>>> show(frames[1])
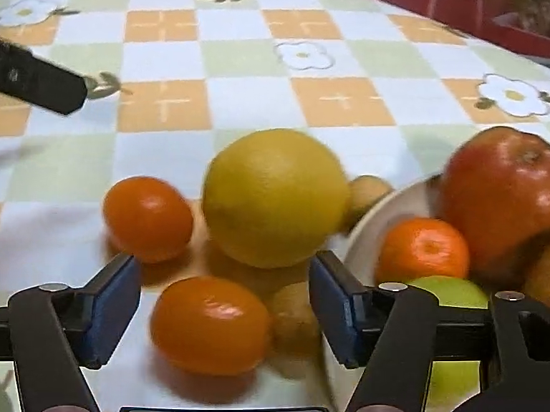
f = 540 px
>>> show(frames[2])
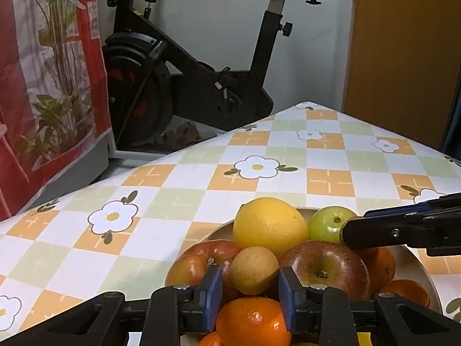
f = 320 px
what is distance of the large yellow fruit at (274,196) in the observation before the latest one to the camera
19.0 cm

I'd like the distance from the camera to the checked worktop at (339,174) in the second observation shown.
36.6 cm

